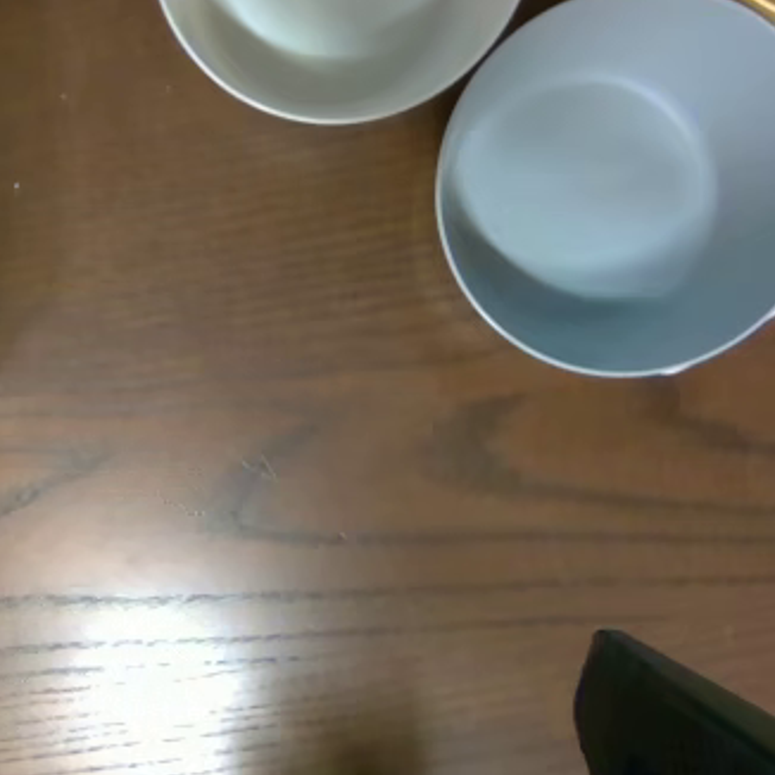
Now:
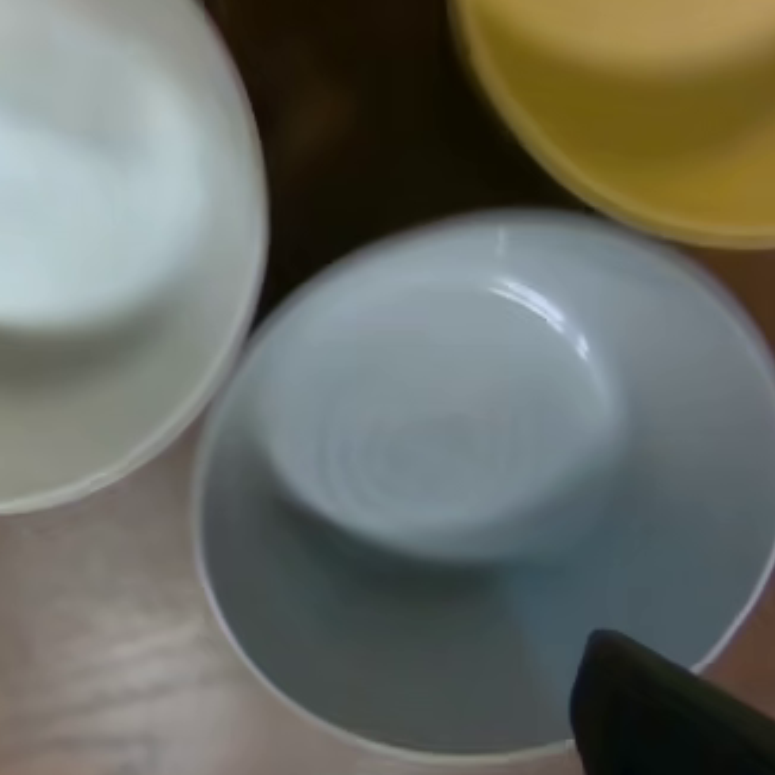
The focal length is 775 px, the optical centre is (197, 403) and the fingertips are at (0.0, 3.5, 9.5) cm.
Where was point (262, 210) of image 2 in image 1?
out of view
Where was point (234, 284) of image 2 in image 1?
[502, 2]
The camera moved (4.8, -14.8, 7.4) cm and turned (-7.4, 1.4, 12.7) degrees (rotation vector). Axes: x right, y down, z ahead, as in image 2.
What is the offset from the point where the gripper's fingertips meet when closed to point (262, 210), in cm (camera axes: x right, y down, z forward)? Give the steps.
Same point in image 1: out of view, so can't triangulate
Depth by eye ≈ 14.6 cm
Right of the camera = (x - centre x) * depth / focal length = (262 - 197) * 14.6 / 775 = 1.2 cm
Down from the camera = (y - centre y) * depth / focal length = (210 - 403) * 14.6 / 775 = -3.6 cm
From the fingertips = (right, down, depth) - fingertips = (1.2, -3.6, 14.6) - (0.0, 3.5, 9.5) = (1.2, -7.1, 5.1) cm
Between the fingers? no
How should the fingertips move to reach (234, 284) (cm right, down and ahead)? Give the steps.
Same point in image 1: (502, 2)
Lens distortion: small
With the camera's turn undone = (502, 2) rotated by (7.4, -1.4, -12.7) degrees = (391, -192)
Disparity in y = -192 - 284 = -476 px
Pixels from centre = -192 - 403 = -595 px
Depth = (focal length * move down - pixels from centre * move ahead) / disparity = (775 * (-14.8) - (-595) * 7.4) / (-476) = (-11470 - (-4403)) / (-476) = -7067 / (-476) = 14.8 cm
Right of the camera = (x - centre x) * depth / focal length = (234 - 197) * 14.8 / 775 = 0.7 cm
Down from the camera = (y - centre y) * depth / focal length = (284 - 403) * 14.8 / 775 = -2.3 cm
From the fingertips = (right, down, depth) - fingertips = (0.7, -2.3, 14.8) - (0.0, 3.5, 9.5) = (0.7, -5.8, 5.3) cm
Between the fingers? no
